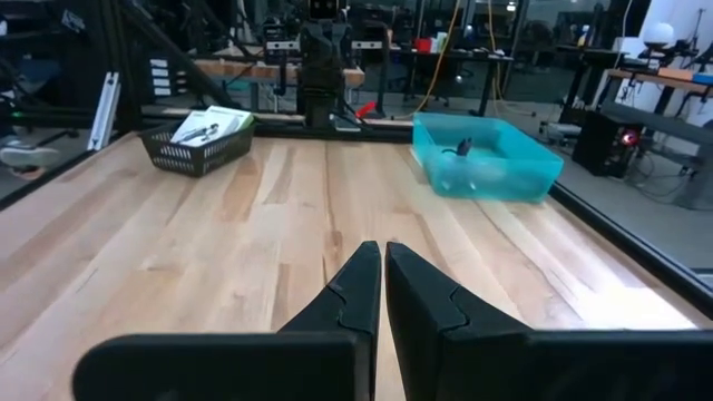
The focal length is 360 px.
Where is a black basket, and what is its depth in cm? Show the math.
Pixel: (189, 160)
Endpoints: (147, 150), (249, 149)
Size in pixels = sqrt((249 - 147)^2 + (150 - 149)^2) = 102 px
True size: about 15.1 cm
Distance from the camera = focal length * true size / size in pixels = 360 * 15.1 / 102 = 53.3 cm
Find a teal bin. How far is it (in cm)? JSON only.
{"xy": [508, 170], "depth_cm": 51.3}
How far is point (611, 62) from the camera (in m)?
3.350
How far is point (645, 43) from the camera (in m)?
3.120
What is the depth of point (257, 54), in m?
1.787
